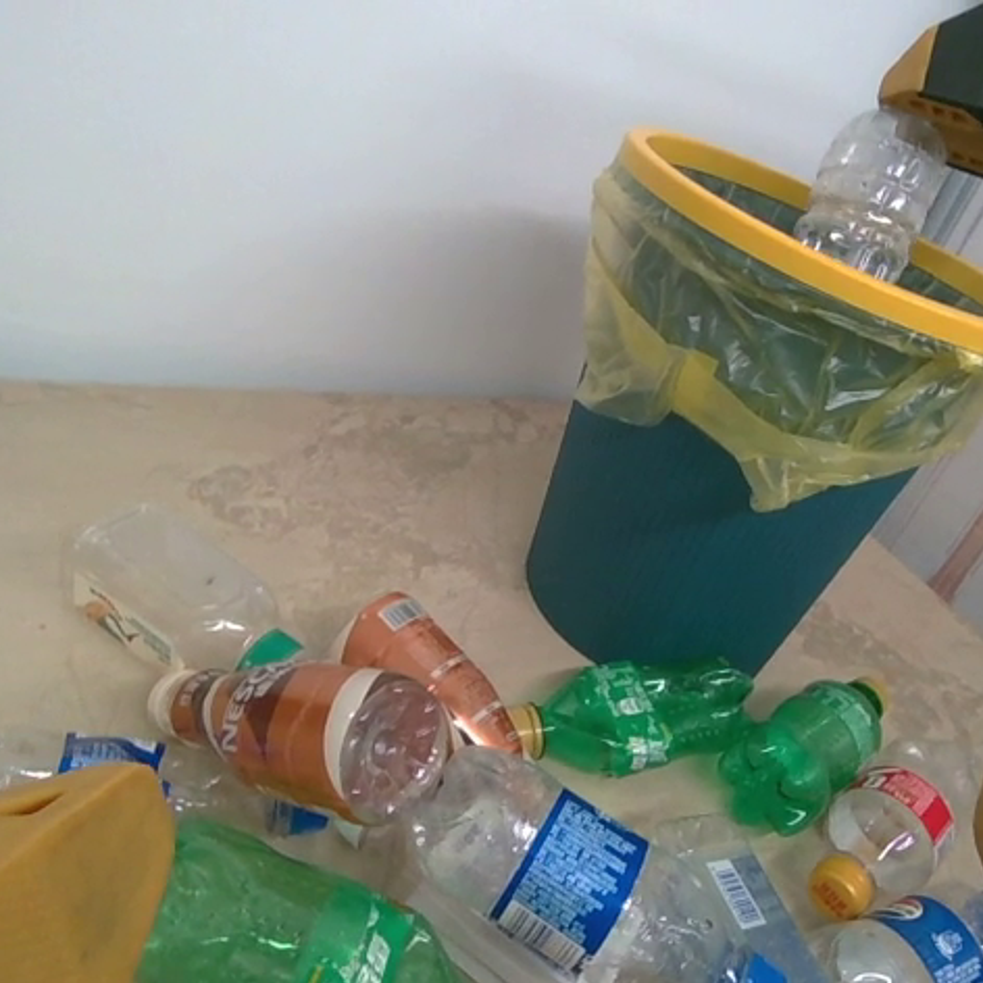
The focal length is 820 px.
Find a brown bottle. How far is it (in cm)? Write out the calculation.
Pixel: (396, 636)
Edges: (357, 617), (506, 709)
Apparent span = sqrt((506 - 357)**2 + (709 - 617)**2) = 175 px
True span ~ 9.2 cm
Distance from the camera = focal length * true span / apparent span = 820 * 9.2 / 175 = 43.1 cm
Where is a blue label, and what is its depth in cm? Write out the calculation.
Pixel: (569, 890)
Edges: (535, 948), (611, 819)
Apparent span = sqrt((611 - 535)**2 + (948 - 819)**2) = 150 px
True span ~ 5.5 cm
Distance from the camera = focal length * true span / apparent span = 820 * 5.5 / 150 = 30.1 cm
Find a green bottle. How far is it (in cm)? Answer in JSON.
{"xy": [800, 759], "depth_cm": 45.8}
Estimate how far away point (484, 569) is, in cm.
59.8
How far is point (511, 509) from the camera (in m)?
0.68
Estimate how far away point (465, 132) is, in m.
0.67
